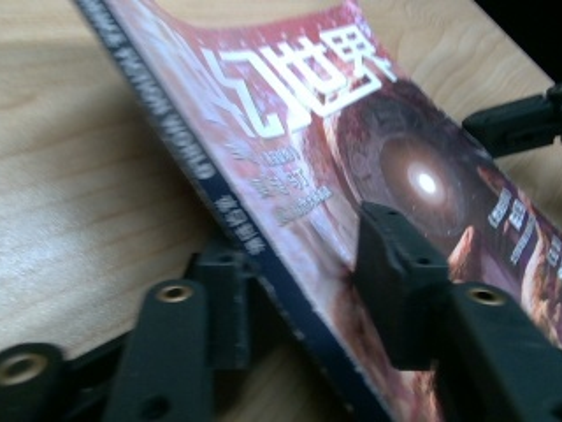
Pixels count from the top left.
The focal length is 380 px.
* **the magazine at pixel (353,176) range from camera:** 15.1 centimeters
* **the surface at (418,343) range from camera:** 7.6 centimeters
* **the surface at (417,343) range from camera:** 7.6 centimeters
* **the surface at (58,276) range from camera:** 8.6 centimeters
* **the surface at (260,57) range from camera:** 16.2 centimeters
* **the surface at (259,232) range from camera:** 8.2 centimeters
